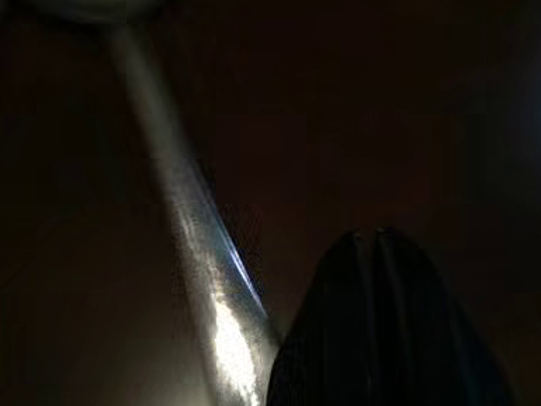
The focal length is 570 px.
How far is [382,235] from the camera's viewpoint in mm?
93

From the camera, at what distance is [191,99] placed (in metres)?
0.124

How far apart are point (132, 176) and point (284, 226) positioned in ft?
0.112

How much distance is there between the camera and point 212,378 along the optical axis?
0.335 ft

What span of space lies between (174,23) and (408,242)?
3.05 inches

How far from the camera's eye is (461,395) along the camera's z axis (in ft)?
0.223

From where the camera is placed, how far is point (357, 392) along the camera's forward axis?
6.7cm

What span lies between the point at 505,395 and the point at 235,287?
0.051 metres

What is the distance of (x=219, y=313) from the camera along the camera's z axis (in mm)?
105

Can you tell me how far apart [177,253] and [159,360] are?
0.80 inches

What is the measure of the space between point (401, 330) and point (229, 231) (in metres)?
0.046

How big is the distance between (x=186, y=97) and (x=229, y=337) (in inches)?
2.06

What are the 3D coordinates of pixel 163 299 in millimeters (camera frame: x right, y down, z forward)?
(-20, 18, 109)

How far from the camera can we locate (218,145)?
0.392 ft

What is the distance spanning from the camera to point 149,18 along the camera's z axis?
5.16 inches

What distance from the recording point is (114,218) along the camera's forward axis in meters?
0.116

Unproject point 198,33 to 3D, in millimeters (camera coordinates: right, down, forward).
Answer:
(-17, -40, 133)

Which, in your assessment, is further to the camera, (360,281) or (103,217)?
(103,217)

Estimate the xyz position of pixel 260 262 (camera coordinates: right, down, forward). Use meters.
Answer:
(-0.002, 0.011, 0.108)

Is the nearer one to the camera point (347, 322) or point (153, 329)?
point (347, 322)

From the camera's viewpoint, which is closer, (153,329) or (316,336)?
(316,336)
